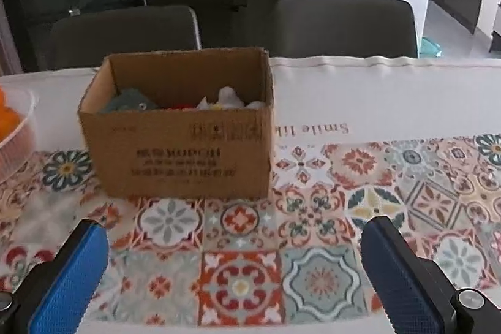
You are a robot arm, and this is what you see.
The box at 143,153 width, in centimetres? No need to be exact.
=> Just about 23 cm.
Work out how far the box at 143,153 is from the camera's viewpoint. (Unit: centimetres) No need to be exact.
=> Close to 45 cm.
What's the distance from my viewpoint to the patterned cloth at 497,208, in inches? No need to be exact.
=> It's roughly 17 in from the lens.
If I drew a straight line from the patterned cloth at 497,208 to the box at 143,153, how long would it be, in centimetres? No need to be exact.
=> The distance is about 50 cm.
